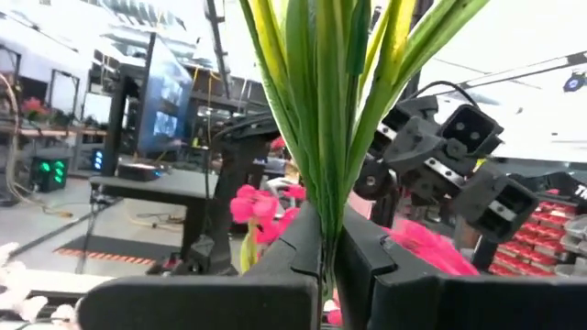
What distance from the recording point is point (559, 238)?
104.29 inches

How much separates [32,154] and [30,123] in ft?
1.169

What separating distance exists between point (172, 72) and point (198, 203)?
1.900ft

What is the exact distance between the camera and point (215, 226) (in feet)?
1.845

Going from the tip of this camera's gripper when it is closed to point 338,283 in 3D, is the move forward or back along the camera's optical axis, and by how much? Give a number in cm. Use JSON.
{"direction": "back", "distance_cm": 2.2}

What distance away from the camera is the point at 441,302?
0.037 m

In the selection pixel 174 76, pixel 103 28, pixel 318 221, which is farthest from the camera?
pixel 103 28

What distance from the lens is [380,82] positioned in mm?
82

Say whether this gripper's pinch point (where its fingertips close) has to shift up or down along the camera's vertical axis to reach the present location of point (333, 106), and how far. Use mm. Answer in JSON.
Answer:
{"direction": "up", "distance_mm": 35}

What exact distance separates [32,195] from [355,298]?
14.440 feet

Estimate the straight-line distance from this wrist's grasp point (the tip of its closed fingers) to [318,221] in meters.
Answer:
0.023

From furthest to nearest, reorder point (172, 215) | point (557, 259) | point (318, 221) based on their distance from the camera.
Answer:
point (172, 215) → point (557, 259) → point (318, 221)

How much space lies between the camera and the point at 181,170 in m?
1.542

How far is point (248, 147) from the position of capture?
532mm

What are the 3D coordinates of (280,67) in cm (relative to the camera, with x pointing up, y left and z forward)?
(2.8, 0.4, 8.4)

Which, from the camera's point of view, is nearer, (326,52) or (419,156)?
(326,52)

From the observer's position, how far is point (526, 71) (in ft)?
9.256

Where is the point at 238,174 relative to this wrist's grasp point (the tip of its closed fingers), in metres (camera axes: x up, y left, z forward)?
(0.007, 0.116, 0.435)

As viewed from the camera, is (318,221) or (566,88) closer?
(318,221)

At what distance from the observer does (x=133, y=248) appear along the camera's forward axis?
8.491 ft

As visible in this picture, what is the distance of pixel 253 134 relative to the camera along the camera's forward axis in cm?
51.3

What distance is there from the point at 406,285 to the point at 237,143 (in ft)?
1.614

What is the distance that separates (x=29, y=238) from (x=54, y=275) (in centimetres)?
244.2

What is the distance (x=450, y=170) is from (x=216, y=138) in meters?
0.378

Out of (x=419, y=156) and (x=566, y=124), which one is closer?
(x=419, y=156)

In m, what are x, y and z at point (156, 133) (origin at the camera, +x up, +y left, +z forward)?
(0.138, 0.557, 1.183)

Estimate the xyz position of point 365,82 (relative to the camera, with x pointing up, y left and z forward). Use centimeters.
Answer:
(2.4, -2.0, 8.4)
